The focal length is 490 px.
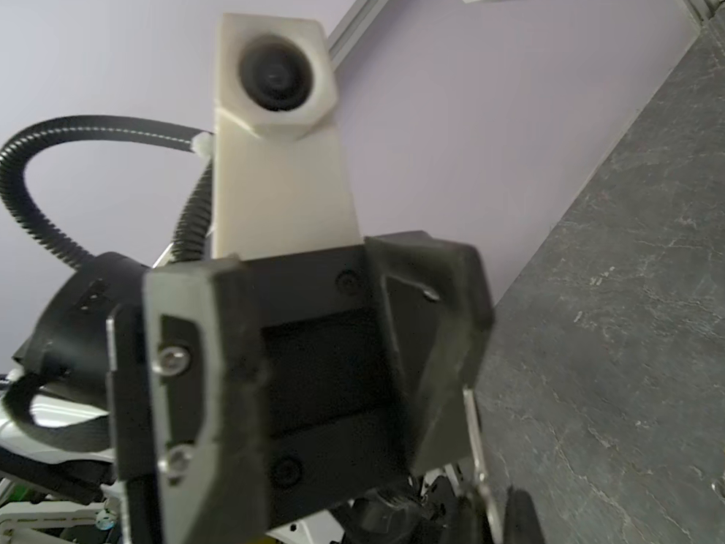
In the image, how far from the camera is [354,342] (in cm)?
15.8

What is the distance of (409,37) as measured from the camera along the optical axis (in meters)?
0.650

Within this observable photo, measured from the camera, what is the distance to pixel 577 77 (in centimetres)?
68.1

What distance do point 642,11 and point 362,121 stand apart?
1.515 feet

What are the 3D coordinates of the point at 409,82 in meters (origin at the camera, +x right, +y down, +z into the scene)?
(0.067, -0.244, 0.667)

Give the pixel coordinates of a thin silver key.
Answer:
[479, 456]

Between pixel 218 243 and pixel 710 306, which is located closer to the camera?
pixel 218 243

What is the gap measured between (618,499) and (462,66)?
536 millimetres

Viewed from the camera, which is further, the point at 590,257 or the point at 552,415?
the point at 590,257

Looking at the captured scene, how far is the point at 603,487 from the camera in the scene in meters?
0.421

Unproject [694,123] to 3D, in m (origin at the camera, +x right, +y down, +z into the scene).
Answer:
(0.422, -0.178, 0.541)

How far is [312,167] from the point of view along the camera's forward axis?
0.171m

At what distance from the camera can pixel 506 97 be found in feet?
2.240

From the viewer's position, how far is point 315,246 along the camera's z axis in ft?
0.547

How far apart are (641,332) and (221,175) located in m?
0.453

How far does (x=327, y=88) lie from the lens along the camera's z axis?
17.0 centimetres

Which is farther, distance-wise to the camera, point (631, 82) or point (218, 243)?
point (631, 82)

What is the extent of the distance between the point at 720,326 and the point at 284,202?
41.6cm
